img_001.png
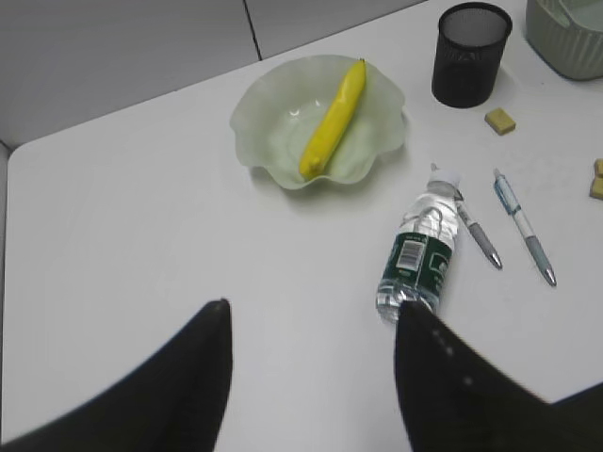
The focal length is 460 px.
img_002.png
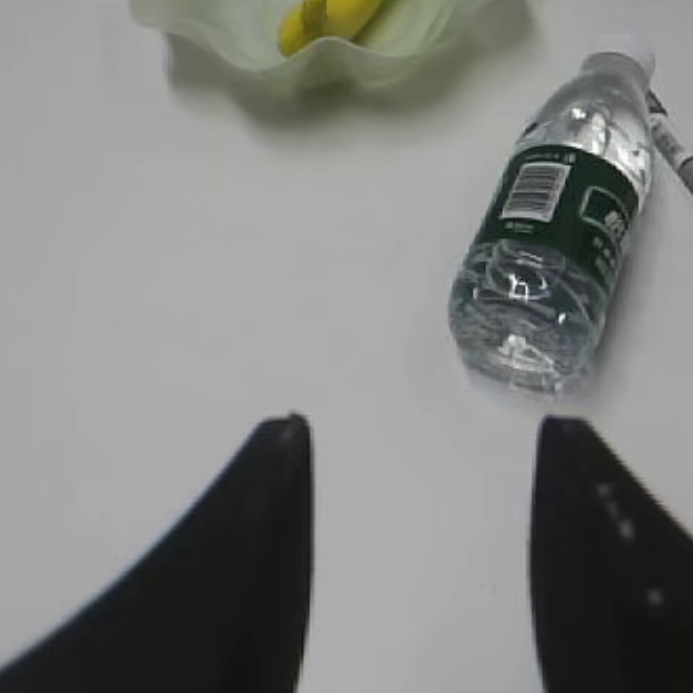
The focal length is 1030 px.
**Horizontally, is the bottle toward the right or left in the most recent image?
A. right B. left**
A. right

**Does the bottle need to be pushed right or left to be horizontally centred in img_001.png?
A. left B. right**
A. left

